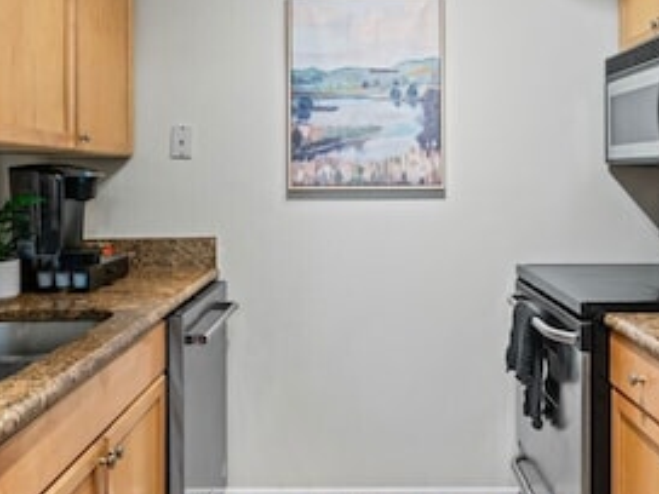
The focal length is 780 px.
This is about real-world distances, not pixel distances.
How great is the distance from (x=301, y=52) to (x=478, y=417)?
5.04 feet

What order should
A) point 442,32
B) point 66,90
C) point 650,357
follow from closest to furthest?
point 650,357, point 66,90, point 442,32

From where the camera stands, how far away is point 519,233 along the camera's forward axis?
2911mm

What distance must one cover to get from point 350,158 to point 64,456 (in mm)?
1677

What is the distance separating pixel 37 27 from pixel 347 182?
1.23 meters

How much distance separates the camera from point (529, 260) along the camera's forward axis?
292 cm

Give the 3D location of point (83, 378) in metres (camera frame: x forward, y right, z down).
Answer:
(1.52, -0.46, 0.25)

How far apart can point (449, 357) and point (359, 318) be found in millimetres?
371

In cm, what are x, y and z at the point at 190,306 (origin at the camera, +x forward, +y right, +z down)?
(247, -43, 18)

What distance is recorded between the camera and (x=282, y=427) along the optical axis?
302cm

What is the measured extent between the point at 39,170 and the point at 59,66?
0.38 m

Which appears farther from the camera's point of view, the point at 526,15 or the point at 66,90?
the point at 526,15

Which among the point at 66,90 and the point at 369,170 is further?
the point at 369,170

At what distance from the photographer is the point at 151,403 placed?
2.12 meters

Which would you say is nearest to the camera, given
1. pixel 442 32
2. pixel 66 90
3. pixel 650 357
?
pixel 650 357

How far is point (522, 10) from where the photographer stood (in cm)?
284

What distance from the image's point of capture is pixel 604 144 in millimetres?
2861

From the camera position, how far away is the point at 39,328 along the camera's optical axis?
6.84ft

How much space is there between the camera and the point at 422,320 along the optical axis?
9.72 ft

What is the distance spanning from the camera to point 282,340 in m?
2.99

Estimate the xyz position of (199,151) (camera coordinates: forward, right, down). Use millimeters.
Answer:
(2946, -485, -367)

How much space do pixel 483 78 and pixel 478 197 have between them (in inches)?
17.6

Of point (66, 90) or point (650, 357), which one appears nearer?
point (650, 357)
